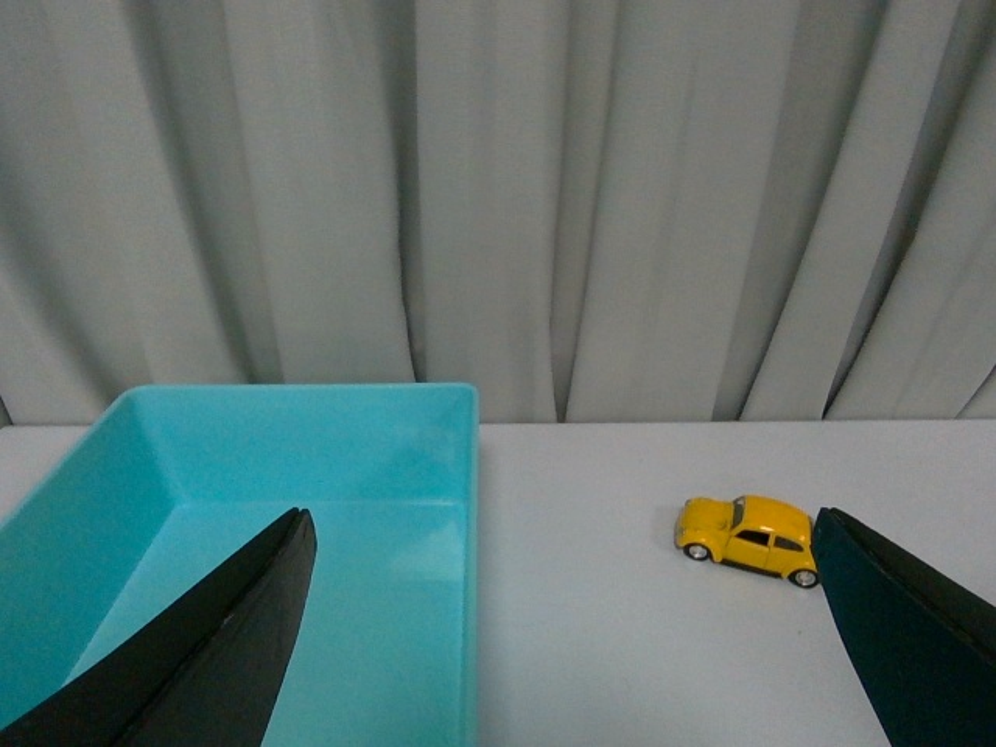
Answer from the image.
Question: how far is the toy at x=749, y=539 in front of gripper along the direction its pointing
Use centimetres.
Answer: About 22.5 centimetres

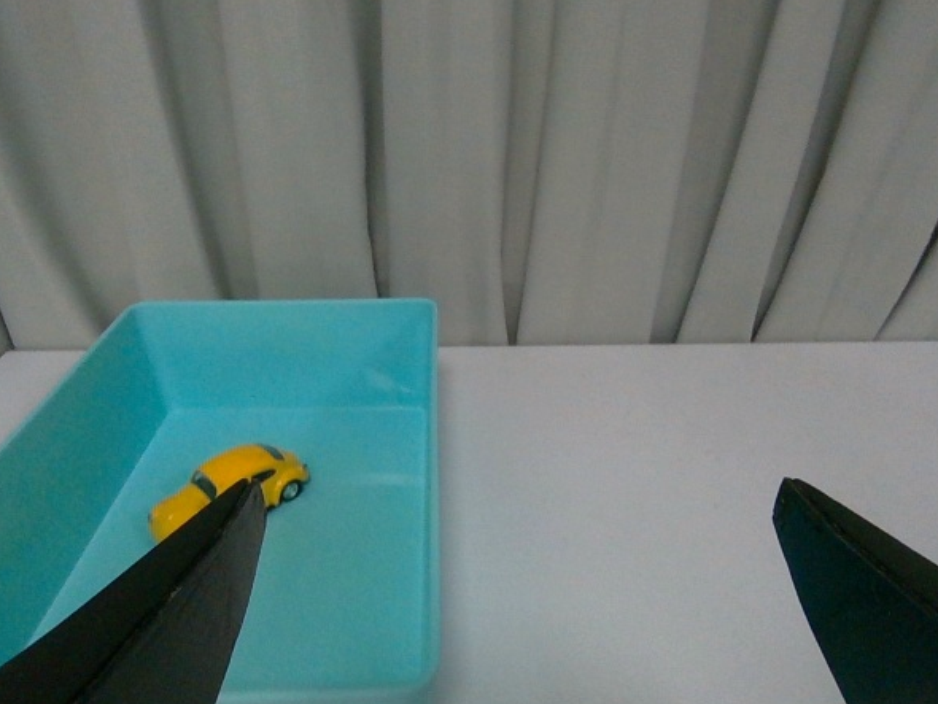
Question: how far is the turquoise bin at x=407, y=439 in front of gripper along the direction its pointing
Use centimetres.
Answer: About 32.0 centimetres

